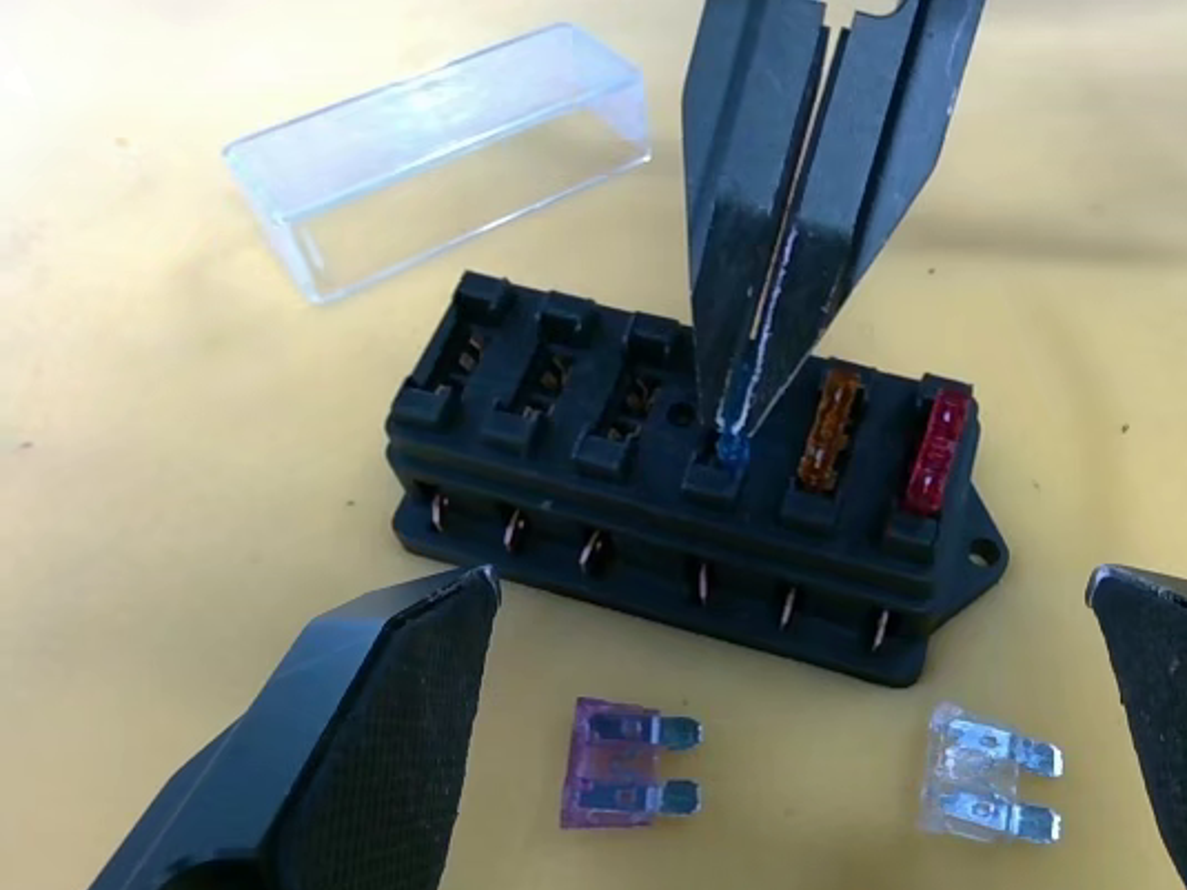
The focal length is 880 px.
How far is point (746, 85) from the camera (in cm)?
10.3
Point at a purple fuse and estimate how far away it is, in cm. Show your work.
Pixel: (613, 789)
Edges: (629, 826), (633, 706)
Size in pixels = sqrt((633 - 629)^2 + (826 - 706)^2) = 120 px
Real size ≈ 1.8 cm
Distance = focal length * real size / size in pixels = 880 * 1.8 / 120 = 13.2 cm
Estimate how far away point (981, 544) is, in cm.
15.2
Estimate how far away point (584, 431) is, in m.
0.141
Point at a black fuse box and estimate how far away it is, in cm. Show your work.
Pixel: (555, 462)
Edges: (402, 388), (1006, 557)
Size in pixels = sqrt((1006 - 402)^2 + (557 - 388)^2) = 627 px
Real size ≈ 10.6 cm
Distance = focal length * real size / size in pixels = 880 * 10.6 / 627 = 14.9 cm
